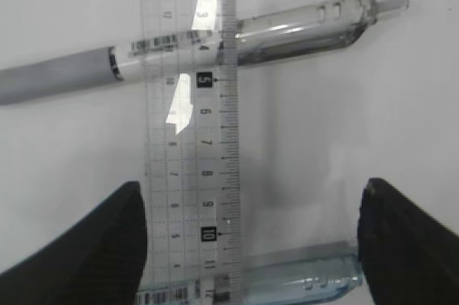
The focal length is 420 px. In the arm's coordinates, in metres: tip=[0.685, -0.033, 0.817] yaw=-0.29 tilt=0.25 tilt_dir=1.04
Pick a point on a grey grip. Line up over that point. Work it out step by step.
Grey grip: pixel (56, 76)
Going straight down, the gripper lands at: (245, 164)
Error right in the picture ≈ -0.058 m
Error up in the picture ≈ 0.032 m
Picture right, in the arm's axes = (cos(yaw), sin(yaw)) = (cos(-0.29), sin(-0.29)) = (0.958, -0.286)
Picture up, in the arm's axes = (-sin(yaw), cos(yaw)) = (0.286, 0.958)
Move = error right · picture right + error up · picture up = -0.058 · (0.958, -0.286) + 0.032 · (0.286, 0.958) = (-0.046, 0.047) m
Target = tip + move = (0.685, -0.033) + (-0.046, 0.047) = (0.639, 0.014) m
Length of the move = √((-0.046)² + 0.047²) = 0.066 m
Already lined up (within 0.02 m)? 0.066 ≥ 0.02, so no
